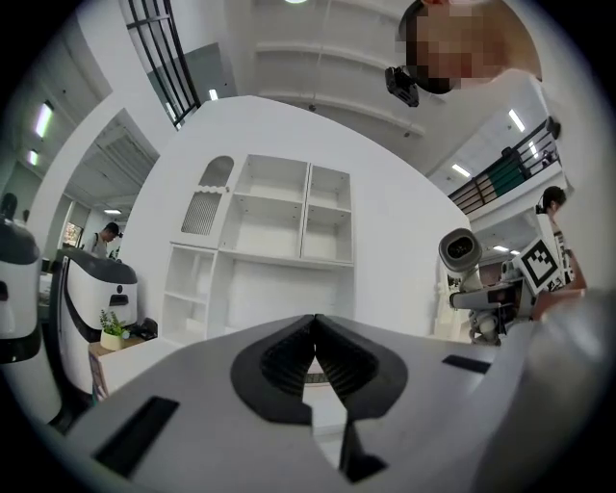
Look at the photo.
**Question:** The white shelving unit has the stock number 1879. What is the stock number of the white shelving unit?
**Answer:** The white shelving unit's stock number is 1879.

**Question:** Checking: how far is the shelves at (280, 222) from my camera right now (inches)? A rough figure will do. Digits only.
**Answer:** 39

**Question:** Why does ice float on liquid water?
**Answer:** Ice floats because it is less dense than liquid water.

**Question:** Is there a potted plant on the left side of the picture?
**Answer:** Yes, there is.

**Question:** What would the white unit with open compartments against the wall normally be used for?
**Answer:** It is normally used for storing and displaying things.

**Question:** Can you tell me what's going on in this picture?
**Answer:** A fisheye view past a dark gripper shows a bright indoor space with an empty white shelving unit, white machines and a small plant on the left, a robotic arm on the right, and a few people around.

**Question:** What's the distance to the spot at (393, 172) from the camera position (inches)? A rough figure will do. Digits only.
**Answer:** 52

